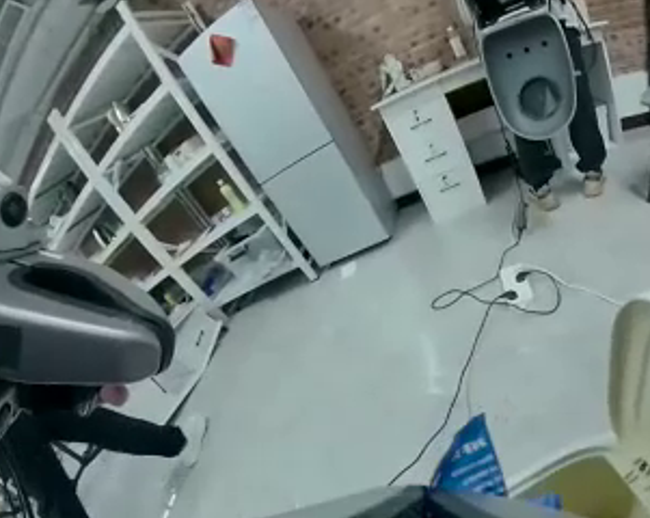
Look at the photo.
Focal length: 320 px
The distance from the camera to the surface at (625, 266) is 81 centimeters.
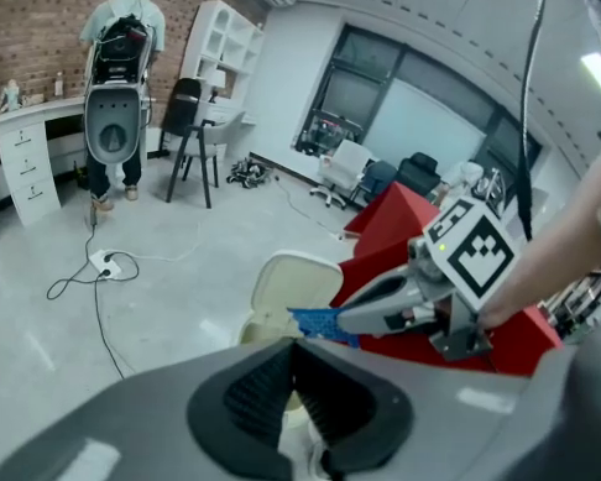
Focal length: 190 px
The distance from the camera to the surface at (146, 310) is 66 centimeters.
